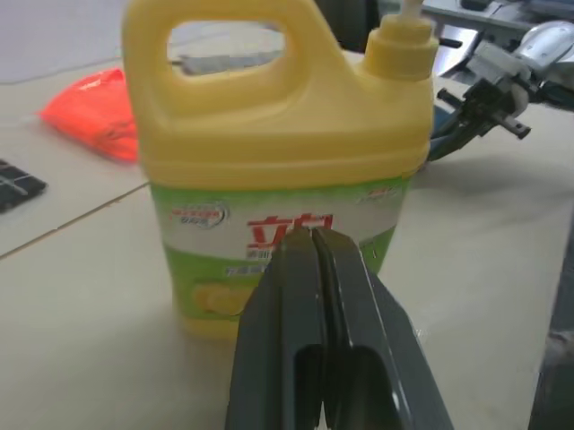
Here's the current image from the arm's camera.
(1) At what distance from the camera does the surface at (555, 39) appear? Give it in inches. Return JSON.
Solution: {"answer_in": 13.9}
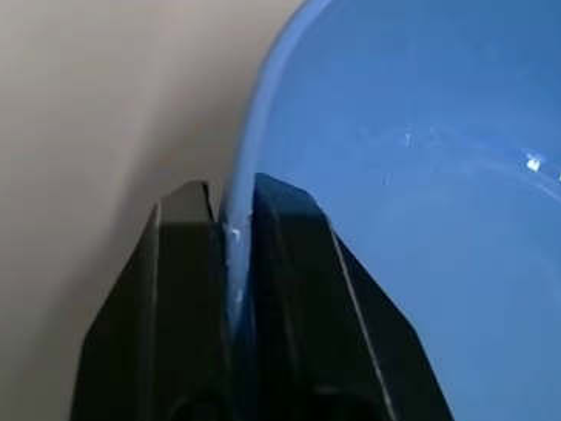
(2) At what distance from the camera does the surface at (60, 219) appear? Give it in inches. Return JSON.
Solution: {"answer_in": 4.9}
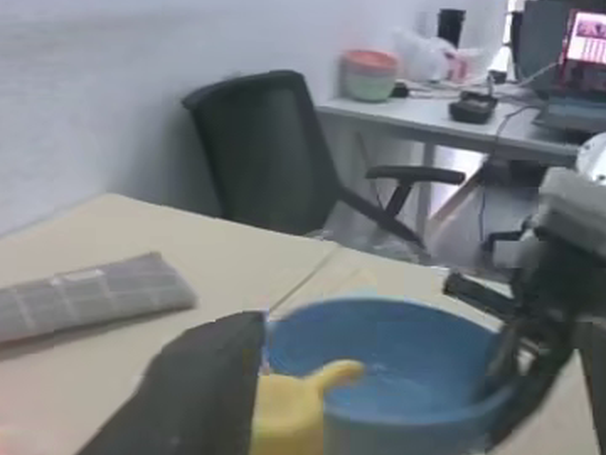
(3) At what distance from the camera does the surface at (297, 100) appear? Give it in inches. Return JSON.
Solution: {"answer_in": 53.6}
